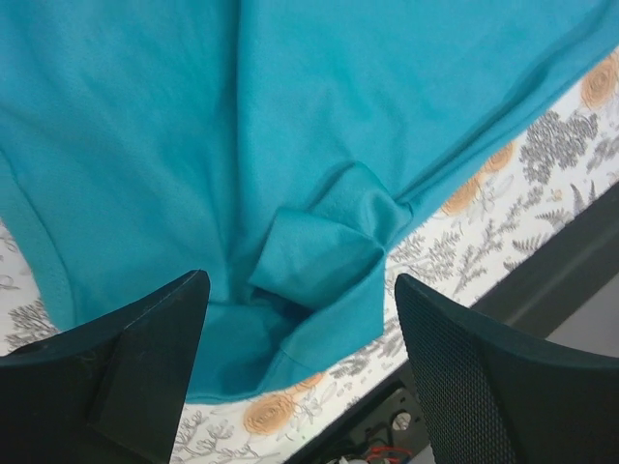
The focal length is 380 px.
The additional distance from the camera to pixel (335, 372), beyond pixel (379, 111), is 0.07m.
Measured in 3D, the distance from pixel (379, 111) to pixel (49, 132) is 0.17m.
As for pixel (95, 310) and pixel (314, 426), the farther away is pixel (314, 426).
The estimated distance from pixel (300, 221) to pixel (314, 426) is 0.19m.
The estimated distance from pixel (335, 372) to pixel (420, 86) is 0.21m.
